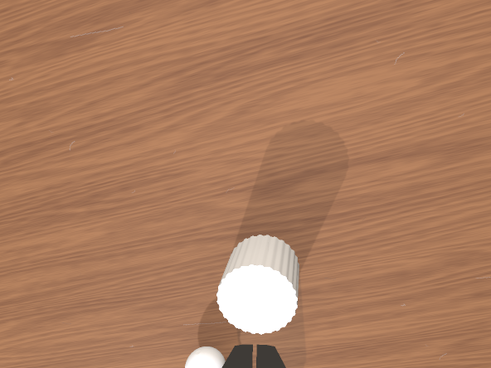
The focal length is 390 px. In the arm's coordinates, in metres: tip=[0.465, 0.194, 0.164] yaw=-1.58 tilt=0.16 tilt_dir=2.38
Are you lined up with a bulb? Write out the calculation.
Bulb: at (203, 367)
Spot straight below the gripper: (281, 205)
Error right in the image ≈ -0.037 m
Error up in the image ≈ -0.090 m
Image right, in the arm's axes = (cos(yaw), sin(yaw)) = (cos(-1.58), sin(-1.58)) = (-0.009, -1.000)
Image up, in the arm's axes = (-sin(yaw), cos(yaw)) = (1.000, -0.009)
Move = error right × image right + error up × image up = -0.037 × (-0.009, -1.000) + (-0.090) × (1.000, -0.009) = (-0.090, 0.038) m
New position = tip + move = (0.465, 0.194) + (-0.090, 0.038) = (0.375, 0.232) m
Length of the move = √((-0.090)² + 0.038²) = 0.098 m
Lined up (within 0.02 m)? 0.098 ≥ 0.02, so no
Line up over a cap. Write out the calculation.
Cap: at (260, 285)
Spot straight below the gripper: (281, 205)
Error right in the image ≈ -0.007 m
Error up in the image ≈ -0.027 m
Image right, in the arm's axes = (cos(yaw), sin(yaw)) = (cos(-1.58), sin(-1.58)) = (-0.009, -1.000)
Image up, in the arm's axes = (-sin(yaw), cos(yaw)) = (1.000, -0.009)
Move = error right × image right + error up × image up = -0.007 × (-0.009, -1.000) + (-0.027) × (1.000, -0.009) = (-0.027, 0.007) m
New position = tip + move = (0.465, 0.194) + (-0.027, 0.007) = (0.438, 0.201) m
Length of the move = √((-0.027)² + 0.007²) = 0.028 m
Lined up already (within 0.02 m)? 0.028 ≥ 0.02, so no
